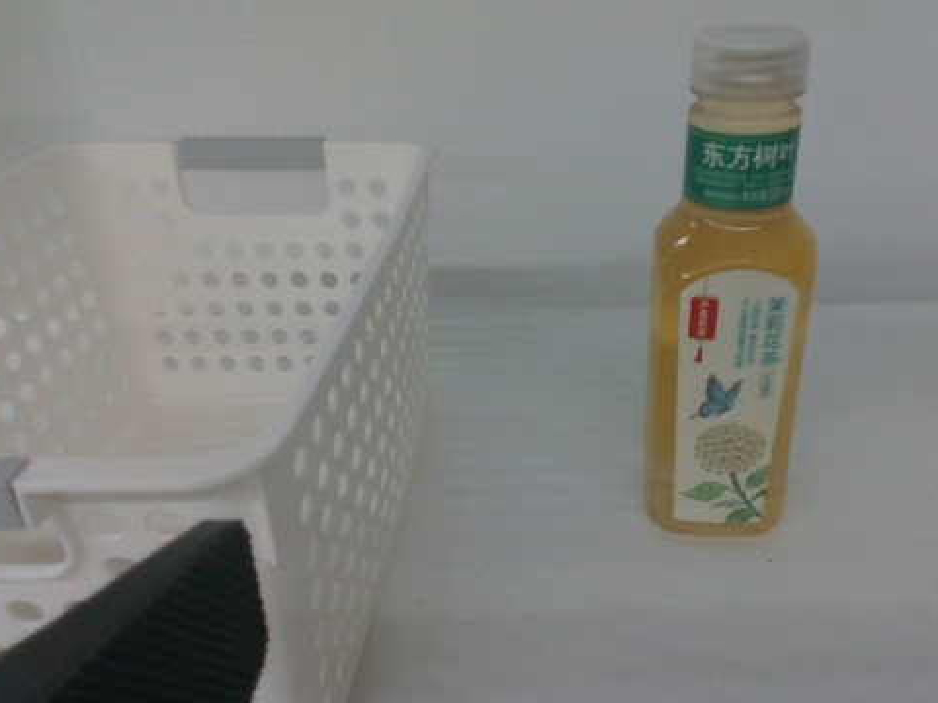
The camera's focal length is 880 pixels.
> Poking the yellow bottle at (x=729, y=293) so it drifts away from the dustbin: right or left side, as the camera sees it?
left
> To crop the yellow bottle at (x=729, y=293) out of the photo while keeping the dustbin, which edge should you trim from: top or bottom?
top
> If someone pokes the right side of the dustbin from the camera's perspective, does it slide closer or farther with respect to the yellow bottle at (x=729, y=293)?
farther
